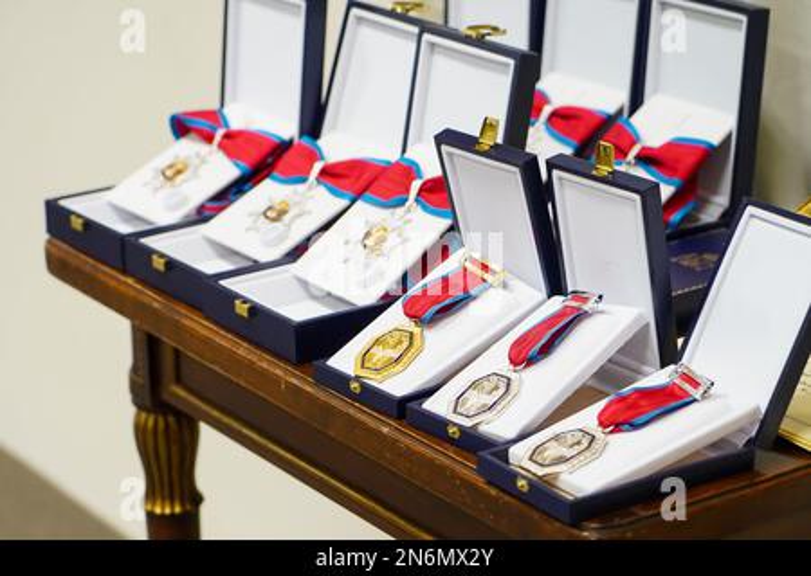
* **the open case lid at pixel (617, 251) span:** 0.16 m
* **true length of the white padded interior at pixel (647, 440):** 0.17 m
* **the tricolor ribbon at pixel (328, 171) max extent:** 0.08 m
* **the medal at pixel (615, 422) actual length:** 0.13 m
